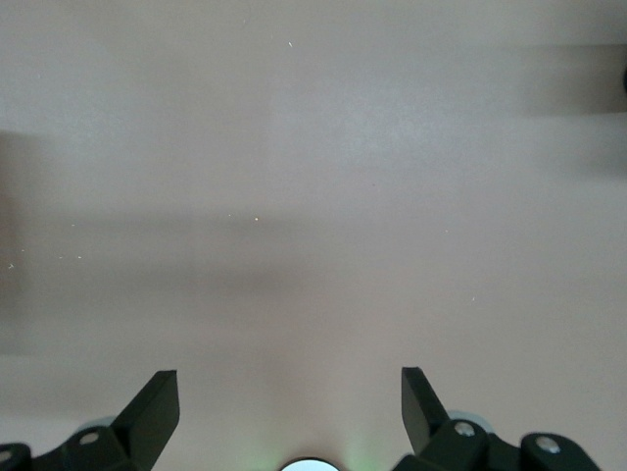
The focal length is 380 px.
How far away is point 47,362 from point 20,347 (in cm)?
5.5

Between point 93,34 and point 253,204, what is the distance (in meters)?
0.354

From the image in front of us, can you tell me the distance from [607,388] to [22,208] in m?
1.063

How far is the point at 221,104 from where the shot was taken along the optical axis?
594 millimetres

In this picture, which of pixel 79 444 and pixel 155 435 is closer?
pixel 79 444

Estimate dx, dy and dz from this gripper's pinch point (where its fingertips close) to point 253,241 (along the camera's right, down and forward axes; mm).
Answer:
(-94, -52, 471)

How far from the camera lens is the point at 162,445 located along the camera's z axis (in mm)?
133

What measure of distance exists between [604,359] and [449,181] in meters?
0.426

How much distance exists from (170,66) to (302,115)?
0.217 m

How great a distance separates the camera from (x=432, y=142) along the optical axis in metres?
0.597

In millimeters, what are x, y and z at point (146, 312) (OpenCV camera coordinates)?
(-298, 133, 663)

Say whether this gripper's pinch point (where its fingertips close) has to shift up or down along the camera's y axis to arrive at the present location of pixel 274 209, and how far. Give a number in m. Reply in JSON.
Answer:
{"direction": "up", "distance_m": 0.105}

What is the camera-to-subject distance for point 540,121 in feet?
1.922

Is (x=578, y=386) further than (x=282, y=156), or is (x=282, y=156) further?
(x=578, y=386)

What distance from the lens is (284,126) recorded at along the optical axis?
0.598 metres

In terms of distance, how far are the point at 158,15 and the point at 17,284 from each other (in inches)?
20.25

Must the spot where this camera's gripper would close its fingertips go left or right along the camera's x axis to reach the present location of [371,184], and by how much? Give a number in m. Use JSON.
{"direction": "right", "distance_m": 0.101}

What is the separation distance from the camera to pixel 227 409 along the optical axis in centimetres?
69.7

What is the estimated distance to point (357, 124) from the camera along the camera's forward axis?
1.949 ft

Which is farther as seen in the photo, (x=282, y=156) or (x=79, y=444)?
(x=282, y=156)

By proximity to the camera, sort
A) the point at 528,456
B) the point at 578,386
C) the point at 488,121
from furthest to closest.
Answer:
the point at 578,386
the point at 488,121
the point at 528,456

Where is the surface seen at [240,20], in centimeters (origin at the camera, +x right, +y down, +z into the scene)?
(-11.4, -32.8, 57.0)

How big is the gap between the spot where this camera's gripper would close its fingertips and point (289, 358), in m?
0.534

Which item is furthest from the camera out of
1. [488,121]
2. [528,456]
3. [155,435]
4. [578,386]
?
[578,386]

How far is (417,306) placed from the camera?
2.130 feet

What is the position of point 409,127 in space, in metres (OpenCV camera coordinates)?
(0.147, -0.172, 0.593)

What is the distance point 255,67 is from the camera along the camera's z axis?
1.909 ft
